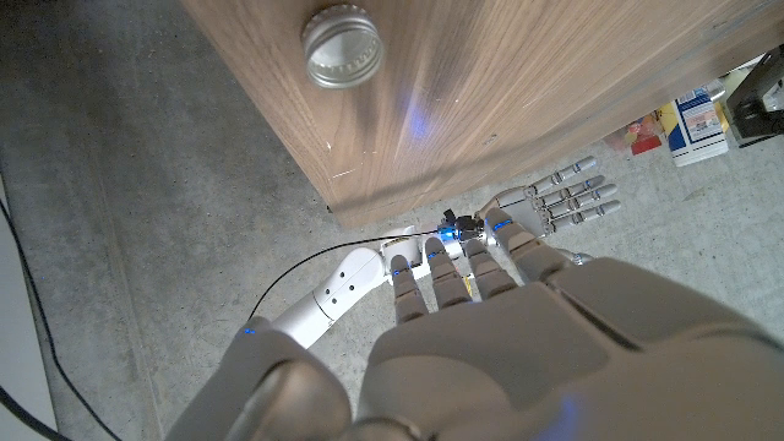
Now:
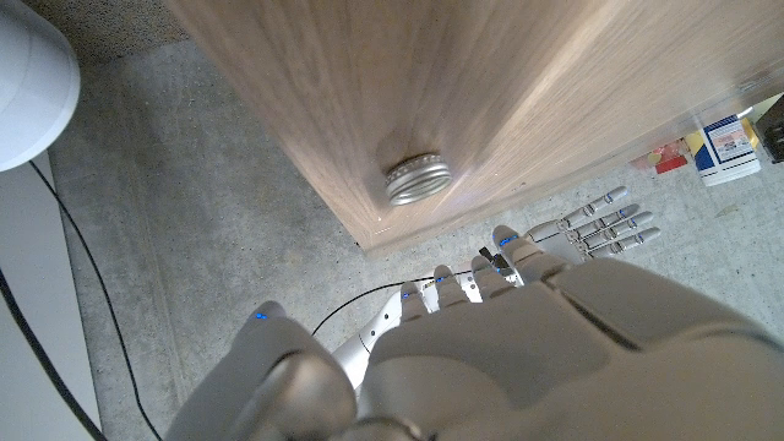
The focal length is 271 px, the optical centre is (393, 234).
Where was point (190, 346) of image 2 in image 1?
[150, 315]
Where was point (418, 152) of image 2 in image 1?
[337, 2]
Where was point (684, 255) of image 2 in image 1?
[652, 236]
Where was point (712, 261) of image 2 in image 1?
[677, 242]
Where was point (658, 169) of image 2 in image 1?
[633, 150]
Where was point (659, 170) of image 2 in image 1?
[634, 151]
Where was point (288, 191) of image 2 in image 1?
[259, 156]
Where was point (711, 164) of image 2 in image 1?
[682, 144]
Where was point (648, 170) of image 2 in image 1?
[624, 152]
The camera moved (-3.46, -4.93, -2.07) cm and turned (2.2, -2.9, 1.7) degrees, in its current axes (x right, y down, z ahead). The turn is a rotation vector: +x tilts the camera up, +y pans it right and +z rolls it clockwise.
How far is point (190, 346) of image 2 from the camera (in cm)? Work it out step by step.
Same point in image 1: (150, 315)
Lens distortion: small, but non-square pixels can throw off triangulation
Estimated depth ≈ 84.0 cm
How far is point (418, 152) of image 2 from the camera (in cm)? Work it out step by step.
Same point in image 1: (337, 2)
Lens distortion: small, but non-square pixels can throw off triangulation
Estimated depth ≈ 14.3 cm
